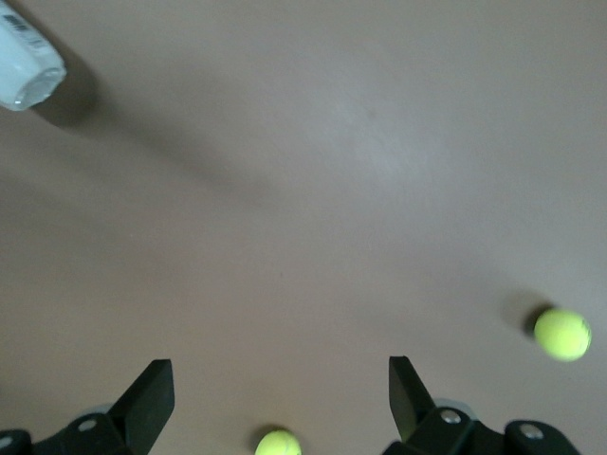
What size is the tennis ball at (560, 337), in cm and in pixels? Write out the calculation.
True size ≈ 7.0 cm
Edge pixels: (551, 356), (573, 312)
Apparent size = √((573 - 551)² + (356 - 312)²) = 49 px
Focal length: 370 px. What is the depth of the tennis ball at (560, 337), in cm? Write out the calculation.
Depth = focal length × true size / apparent size = 370 × 7.0 / 49 = 52.9 cm
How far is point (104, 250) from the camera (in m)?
0.438
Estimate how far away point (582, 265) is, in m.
0.523
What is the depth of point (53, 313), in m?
0.457
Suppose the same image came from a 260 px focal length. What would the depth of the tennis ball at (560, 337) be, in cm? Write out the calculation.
Depth = focal length × true size / apparent size = 260 × 7.0 / 49 = 37.1 cm
